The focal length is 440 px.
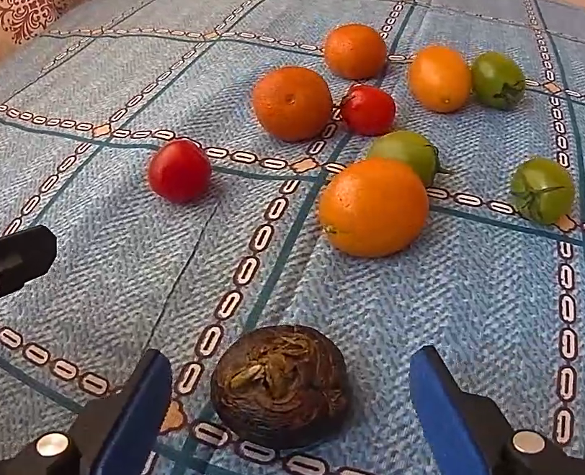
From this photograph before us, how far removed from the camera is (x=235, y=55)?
28.7 cm

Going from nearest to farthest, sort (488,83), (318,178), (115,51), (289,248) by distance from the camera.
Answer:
(289,248), (318,178), (488,83), (115,51)

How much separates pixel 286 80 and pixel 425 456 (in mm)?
172

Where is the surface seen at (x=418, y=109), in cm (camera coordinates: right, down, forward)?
(7.1, -7.2, 23.7)

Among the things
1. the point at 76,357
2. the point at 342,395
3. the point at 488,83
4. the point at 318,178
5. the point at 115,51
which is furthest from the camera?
the point at 115,51

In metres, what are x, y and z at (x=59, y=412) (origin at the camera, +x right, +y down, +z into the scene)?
(-0.082, 0.061, 0.132)

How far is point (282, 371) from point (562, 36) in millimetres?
378

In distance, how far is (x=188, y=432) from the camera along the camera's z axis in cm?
12.7

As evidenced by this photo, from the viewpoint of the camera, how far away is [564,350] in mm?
134

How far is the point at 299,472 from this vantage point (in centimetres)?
11.8

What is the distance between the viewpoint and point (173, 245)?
0.596ft

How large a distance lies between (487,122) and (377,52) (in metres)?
0.078

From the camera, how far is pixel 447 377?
9.3 centimetres

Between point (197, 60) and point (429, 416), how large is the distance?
271 mm

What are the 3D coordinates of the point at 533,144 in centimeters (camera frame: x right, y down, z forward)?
(12.9, -5.0, 21.0)

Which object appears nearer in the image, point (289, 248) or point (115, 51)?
point (289, 248)

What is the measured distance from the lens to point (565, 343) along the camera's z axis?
0.136 meters

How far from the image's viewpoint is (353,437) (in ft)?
0.408

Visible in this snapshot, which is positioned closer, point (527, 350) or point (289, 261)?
point (527, 350)

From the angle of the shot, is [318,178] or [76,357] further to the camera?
[318,178]

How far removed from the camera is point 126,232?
0.614 ft

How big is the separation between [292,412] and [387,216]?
7.6cm

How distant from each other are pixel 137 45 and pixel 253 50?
0.099 m
